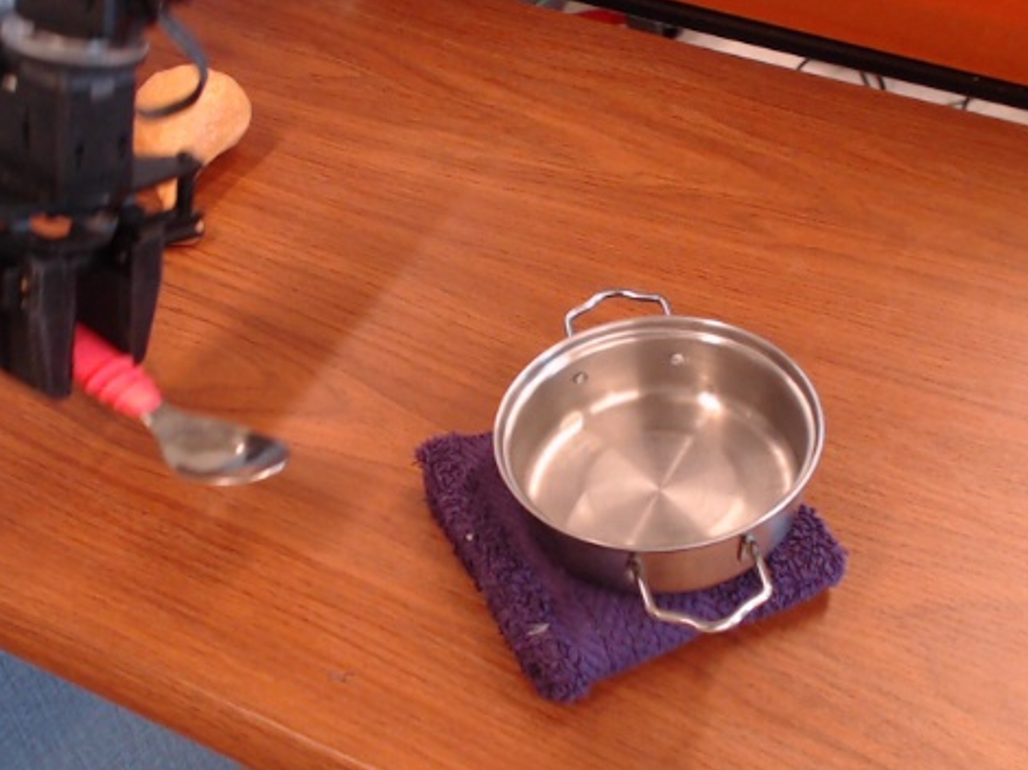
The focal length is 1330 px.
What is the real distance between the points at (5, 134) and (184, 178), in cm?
6.3
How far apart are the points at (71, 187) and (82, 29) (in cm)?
4.6
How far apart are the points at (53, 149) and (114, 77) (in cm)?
2.8
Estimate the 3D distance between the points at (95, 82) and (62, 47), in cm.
1.5
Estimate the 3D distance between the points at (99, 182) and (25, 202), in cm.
2.4
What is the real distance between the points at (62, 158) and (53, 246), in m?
0.031
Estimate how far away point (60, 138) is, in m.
0.384
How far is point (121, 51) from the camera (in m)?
0.379
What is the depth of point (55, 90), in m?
0.378
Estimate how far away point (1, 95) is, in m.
0.391
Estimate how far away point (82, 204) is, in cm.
39.7
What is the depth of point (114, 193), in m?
0.404
